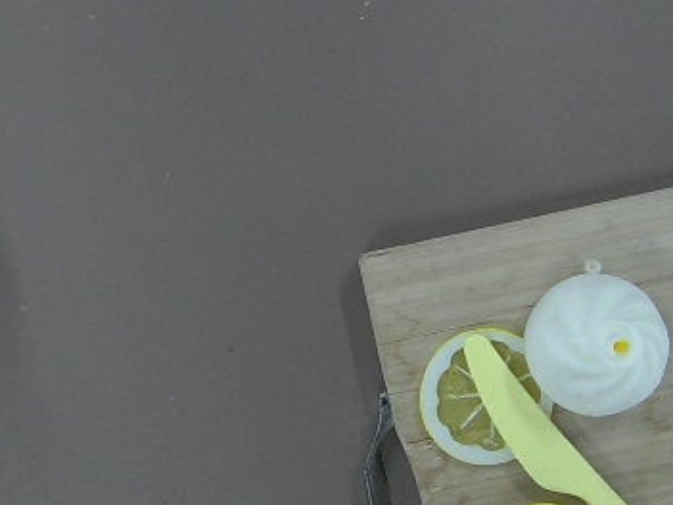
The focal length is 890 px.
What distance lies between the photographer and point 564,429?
1.296 ft

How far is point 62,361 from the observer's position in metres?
0.409

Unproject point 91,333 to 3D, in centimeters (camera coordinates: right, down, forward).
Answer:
(-11.2, 3.7, 40.9)

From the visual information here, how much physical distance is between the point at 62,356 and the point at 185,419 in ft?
0.207

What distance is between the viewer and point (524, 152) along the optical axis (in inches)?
16.27

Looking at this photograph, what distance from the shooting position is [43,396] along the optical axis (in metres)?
0.408

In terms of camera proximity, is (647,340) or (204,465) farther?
(204,465)

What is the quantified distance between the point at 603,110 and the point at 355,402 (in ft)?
0.581

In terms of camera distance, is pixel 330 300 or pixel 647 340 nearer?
pixel 647 340

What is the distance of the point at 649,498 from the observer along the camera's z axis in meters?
0.395

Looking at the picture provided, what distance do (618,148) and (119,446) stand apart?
266 mm

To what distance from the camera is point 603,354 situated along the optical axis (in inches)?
14.08

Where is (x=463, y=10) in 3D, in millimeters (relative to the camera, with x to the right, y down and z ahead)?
(59, -113, 414)

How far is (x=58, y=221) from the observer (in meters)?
0.410

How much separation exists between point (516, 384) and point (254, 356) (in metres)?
0.118

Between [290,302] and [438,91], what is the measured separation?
0.120 metres

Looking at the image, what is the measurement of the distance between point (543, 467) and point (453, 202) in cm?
12.2

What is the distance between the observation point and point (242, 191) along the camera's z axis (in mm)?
411

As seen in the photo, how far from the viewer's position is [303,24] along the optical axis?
1.355 feet

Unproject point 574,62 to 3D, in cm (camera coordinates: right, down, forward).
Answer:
(11.1, -8.9, 41.4)
